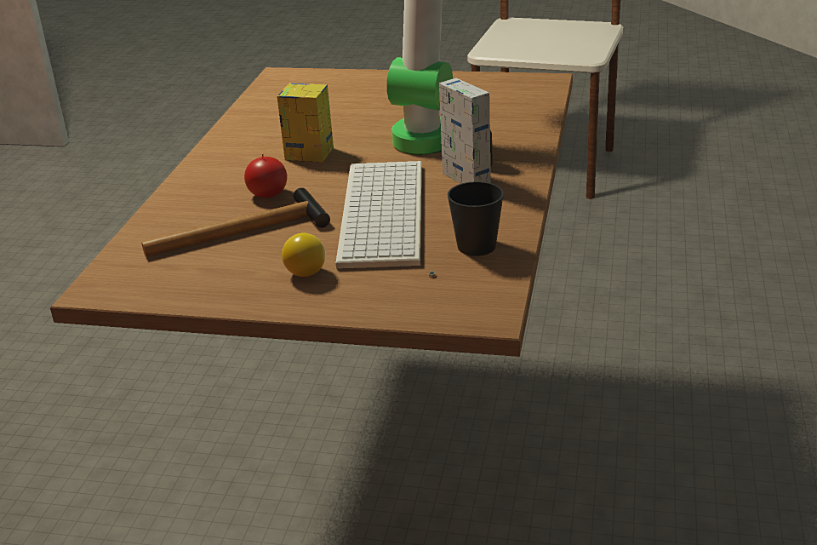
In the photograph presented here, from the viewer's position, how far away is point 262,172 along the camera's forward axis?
1822 mm

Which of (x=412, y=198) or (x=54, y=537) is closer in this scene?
(x=412, y=198)

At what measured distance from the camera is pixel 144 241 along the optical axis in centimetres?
169.7

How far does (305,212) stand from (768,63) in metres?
3.233

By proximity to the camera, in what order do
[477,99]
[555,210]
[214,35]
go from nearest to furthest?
[477,99] → [555,210] → [214,35]

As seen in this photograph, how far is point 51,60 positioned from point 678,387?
356.2 cm

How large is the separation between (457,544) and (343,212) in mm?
795

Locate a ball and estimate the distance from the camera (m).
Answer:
(303, 255), 1.582 m

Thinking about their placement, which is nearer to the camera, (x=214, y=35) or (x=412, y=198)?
(x=412, y=198)

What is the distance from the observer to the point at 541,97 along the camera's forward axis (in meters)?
2.202

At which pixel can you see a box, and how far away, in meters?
(465,131), 1.807 meters

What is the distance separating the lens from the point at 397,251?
1.642m

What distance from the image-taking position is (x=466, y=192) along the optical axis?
1669mm

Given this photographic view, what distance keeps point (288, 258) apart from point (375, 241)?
0.513 feet

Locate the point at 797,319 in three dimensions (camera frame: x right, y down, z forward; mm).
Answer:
(1029, 125, 2802)

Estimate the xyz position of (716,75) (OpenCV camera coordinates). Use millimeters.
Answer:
(1263, -809, 4349)

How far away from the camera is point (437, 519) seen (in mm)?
2235

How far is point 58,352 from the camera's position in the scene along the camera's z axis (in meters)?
2.857

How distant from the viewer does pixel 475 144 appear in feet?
5.912
